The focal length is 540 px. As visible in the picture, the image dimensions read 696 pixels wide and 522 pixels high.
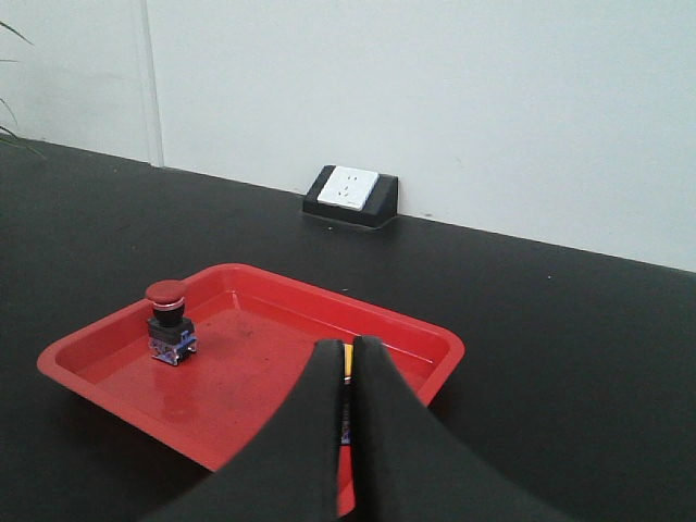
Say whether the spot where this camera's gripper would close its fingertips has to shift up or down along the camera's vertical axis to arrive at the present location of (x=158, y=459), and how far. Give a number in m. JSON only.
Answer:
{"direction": "down", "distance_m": 0.136}

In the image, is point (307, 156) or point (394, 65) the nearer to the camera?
point (394, 65)

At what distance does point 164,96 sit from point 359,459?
3.806ft

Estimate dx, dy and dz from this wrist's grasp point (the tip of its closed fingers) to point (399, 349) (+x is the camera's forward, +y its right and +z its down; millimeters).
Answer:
(438, 56, 79)

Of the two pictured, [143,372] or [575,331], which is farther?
[575,331]

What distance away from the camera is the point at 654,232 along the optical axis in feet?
2.56

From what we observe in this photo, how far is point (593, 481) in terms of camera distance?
1.358 ft

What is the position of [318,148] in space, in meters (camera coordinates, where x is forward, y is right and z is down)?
(1.004, -0.051, -0.180)

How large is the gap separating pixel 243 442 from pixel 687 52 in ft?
2.31

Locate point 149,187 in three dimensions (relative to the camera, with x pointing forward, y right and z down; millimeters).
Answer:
(1067, -386, -113)

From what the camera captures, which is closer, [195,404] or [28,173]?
[195,404]

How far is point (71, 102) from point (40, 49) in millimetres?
137

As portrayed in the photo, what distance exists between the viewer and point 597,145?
77.5cm

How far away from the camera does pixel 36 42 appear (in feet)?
4.15

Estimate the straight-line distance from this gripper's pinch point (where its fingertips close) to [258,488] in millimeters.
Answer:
56

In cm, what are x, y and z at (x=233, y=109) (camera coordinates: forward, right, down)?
(106.5, -22.1, -26.8)

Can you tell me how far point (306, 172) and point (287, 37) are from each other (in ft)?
0.79

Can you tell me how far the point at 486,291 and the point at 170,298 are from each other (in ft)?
1.29

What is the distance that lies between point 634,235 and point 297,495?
2.781 feet

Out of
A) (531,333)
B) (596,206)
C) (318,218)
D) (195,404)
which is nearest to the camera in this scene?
(195,404)

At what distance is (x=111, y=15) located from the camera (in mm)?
1125

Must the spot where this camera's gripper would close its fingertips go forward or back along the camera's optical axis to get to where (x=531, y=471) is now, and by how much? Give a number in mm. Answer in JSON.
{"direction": "forward", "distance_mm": 300}

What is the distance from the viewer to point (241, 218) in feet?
3.02

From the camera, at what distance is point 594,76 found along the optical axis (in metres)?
0.75

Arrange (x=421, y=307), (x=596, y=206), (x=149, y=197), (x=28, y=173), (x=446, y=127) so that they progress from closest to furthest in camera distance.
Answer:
(x=421, y=307)
(x=596, y=206)
(x=446, y=127)
(x=149, y=197)
(x=28, y=173)

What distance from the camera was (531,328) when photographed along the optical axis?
2.018 ft

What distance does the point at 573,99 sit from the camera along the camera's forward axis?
76.9 centimetres
